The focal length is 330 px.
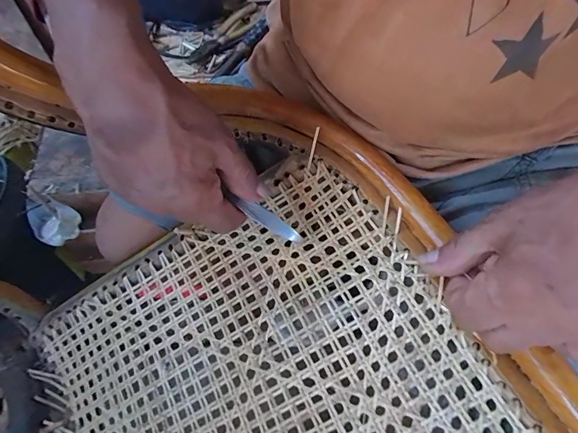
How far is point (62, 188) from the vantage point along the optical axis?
0.432 metres

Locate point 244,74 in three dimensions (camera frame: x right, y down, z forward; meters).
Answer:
(-0.049, -0.157, 0.368)

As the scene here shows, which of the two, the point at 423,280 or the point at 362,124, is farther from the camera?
the point at 362,124

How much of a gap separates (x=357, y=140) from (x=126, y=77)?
0.190 m

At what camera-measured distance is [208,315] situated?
0.950 ft

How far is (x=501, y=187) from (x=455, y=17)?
0.148 metres

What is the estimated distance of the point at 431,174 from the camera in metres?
0.293

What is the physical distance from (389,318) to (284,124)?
188mm

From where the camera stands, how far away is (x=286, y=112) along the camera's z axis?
0.309 metres

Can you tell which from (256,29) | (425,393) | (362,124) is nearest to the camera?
(425,393)

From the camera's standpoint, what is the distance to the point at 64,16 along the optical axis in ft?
0.580

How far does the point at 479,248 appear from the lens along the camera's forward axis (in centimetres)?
20.0

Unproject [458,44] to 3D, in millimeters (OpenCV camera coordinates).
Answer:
(103, -105, 204)

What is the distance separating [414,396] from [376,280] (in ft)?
0.265

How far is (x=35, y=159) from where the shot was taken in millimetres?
456

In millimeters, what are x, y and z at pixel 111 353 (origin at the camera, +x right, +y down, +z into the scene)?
(-166, 128, 311)

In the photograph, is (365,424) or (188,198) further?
(365,424)

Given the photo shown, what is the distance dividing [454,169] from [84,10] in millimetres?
280

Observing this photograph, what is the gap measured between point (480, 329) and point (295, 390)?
5.41 inches

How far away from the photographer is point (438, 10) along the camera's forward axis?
195mm

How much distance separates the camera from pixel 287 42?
34.0 centimetres

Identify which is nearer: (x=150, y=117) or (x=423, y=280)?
(x=150, y=117)

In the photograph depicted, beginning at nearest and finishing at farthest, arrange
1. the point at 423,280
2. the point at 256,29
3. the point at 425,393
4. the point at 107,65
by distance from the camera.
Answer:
1. the point at 107,65
2. the point at 425,393
3. the point at 423,280
4. the point at 256,29
